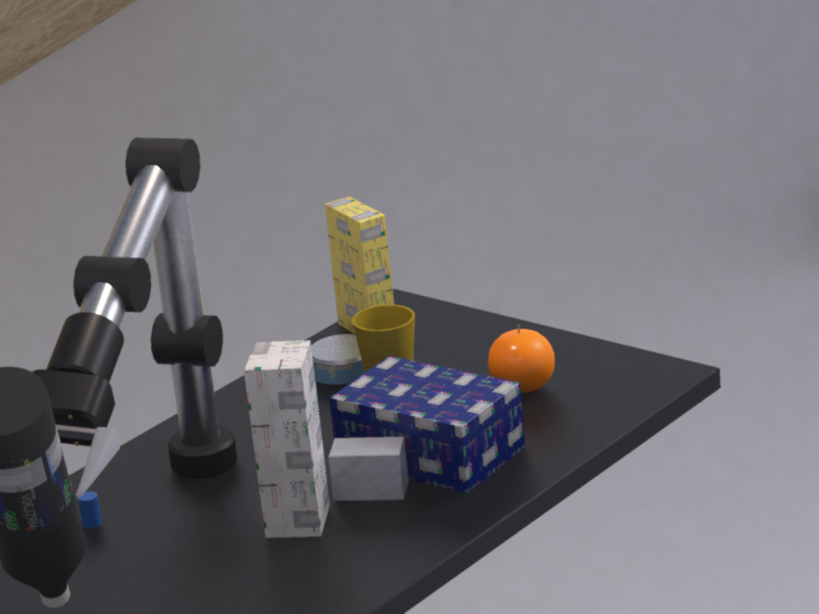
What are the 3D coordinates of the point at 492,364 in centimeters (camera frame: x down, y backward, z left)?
(6.9, -309.8, -10.0)

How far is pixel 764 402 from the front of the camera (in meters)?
5.092

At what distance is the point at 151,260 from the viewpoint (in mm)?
6050

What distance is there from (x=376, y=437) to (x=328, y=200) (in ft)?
11.093

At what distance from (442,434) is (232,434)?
0.905 feet

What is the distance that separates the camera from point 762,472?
4829 millimetres

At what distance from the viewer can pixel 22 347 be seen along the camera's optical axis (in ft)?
18.571

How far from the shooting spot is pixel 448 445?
2.885m

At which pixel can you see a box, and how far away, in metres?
[357,258], 3.251 metres

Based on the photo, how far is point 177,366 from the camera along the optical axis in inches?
116.22

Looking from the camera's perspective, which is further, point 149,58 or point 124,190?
point 149,58

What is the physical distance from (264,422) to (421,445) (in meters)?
0.211

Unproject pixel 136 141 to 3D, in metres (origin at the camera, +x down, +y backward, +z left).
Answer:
(-0.184, -2.865, 0.303)

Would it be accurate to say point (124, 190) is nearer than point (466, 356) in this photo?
No

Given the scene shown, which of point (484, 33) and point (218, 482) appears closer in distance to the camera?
point (218, 482)

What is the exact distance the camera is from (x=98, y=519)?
2906 millimetres

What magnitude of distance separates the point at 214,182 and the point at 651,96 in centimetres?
118.1

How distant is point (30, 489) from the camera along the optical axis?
2505 millimetres
